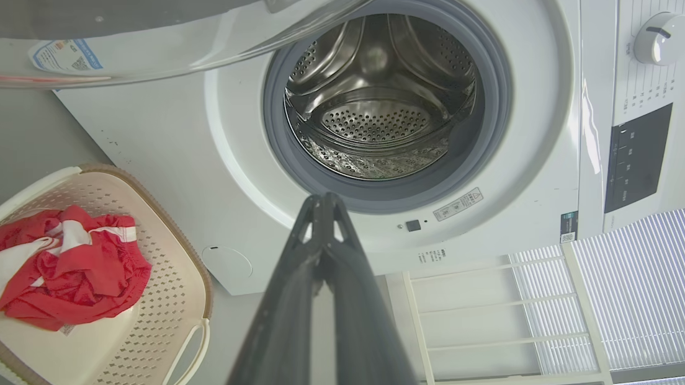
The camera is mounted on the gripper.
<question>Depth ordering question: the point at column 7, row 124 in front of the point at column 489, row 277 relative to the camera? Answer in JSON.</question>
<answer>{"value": true}</answer>
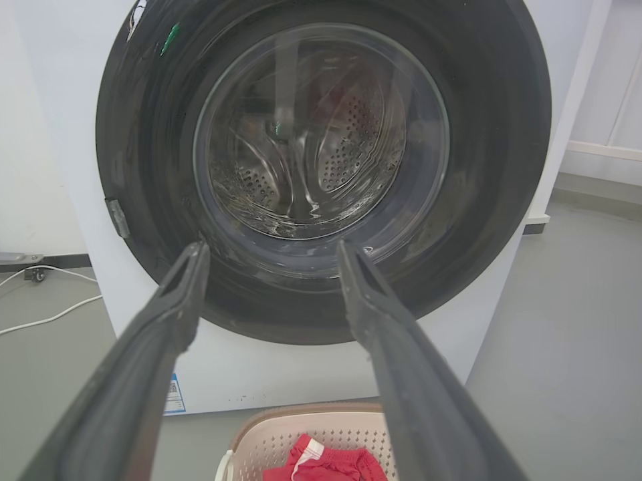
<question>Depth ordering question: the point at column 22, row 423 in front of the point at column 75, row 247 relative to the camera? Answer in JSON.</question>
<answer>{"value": true}</answer>
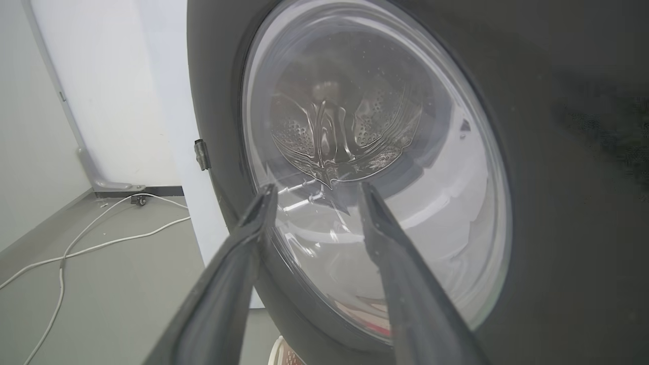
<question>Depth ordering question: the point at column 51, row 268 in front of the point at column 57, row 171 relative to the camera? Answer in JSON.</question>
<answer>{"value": true}</answer>
